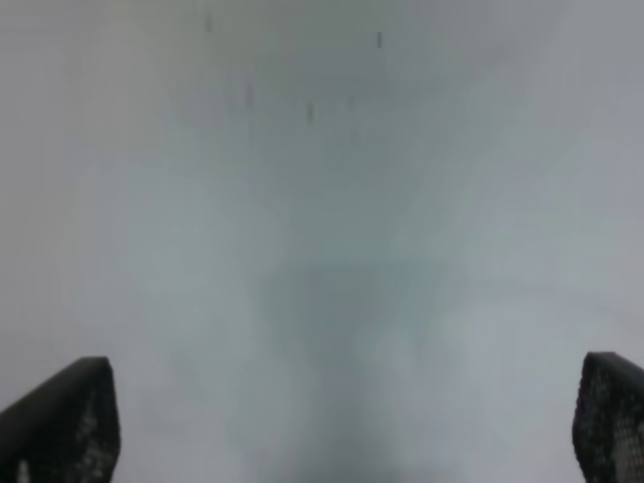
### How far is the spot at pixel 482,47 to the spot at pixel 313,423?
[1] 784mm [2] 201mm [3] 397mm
[2]

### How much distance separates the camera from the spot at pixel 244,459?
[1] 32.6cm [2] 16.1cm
[1]

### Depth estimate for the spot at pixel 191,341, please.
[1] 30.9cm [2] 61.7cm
[1]

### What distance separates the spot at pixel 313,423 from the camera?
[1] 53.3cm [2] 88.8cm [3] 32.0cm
[3]

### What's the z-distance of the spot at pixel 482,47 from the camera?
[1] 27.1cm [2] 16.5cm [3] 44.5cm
[1]

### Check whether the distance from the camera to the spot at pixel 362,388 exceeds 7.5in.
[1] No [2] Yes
[2]

